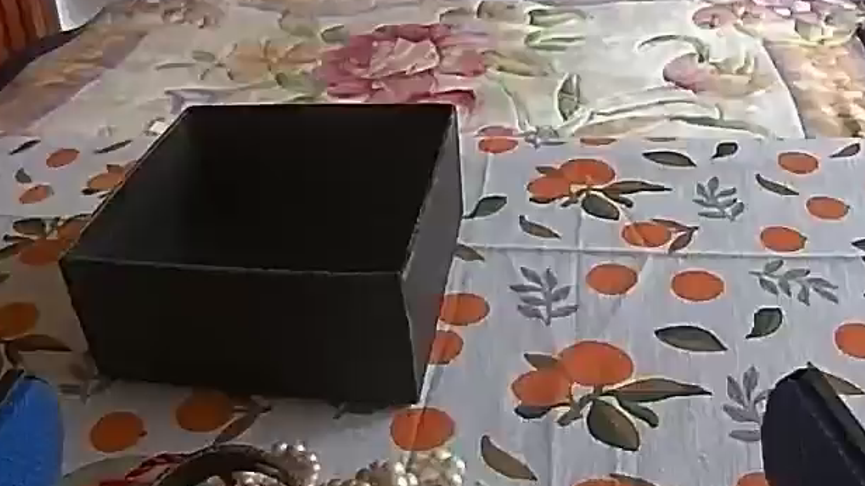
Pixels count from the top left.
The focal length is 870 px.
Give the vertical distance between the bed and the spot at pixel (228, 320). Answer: about 1.4 in
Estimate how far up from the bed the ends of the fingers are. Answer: about 4.7 in
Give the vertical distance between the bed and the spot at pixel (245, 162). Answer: about 1.3 in
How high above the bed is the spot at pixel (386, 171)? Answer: about 1.1 in
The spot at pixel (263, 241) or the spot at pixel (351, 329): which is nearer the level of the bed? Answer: the spot at pixel (263, 241)
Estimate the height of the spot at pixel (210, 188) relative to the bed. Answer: about 0.8 in
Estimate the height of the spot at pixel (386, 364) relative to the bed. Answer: about 0.8 in
